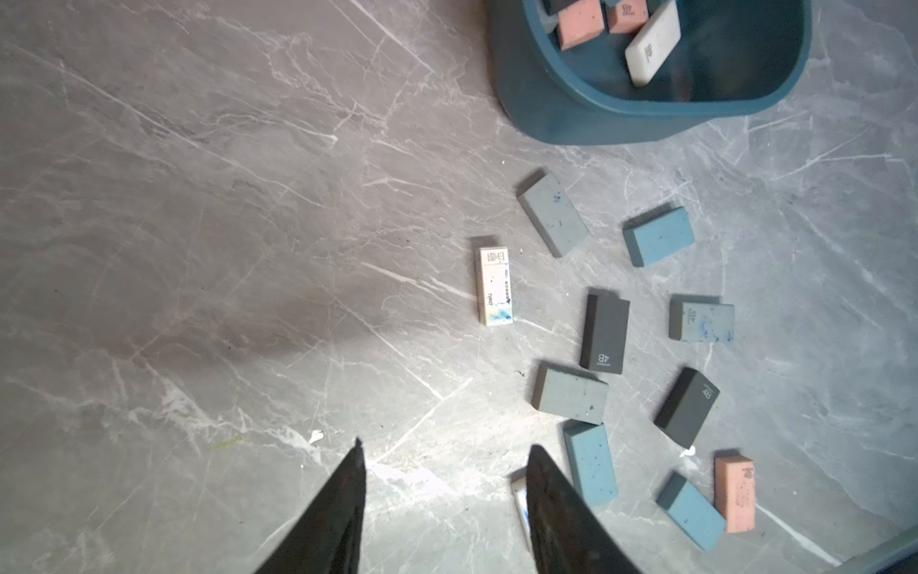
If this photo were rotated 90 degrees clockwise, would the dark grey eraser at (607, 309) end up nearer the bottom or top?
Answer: bottom
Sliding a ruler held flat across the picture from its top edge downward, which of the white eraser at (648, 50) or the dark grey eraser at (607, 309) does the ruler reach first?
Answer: the white eraser
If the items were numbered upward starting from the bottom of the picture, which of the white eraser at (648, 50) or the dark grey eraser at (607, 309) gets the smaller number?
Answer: the dark grey eraser
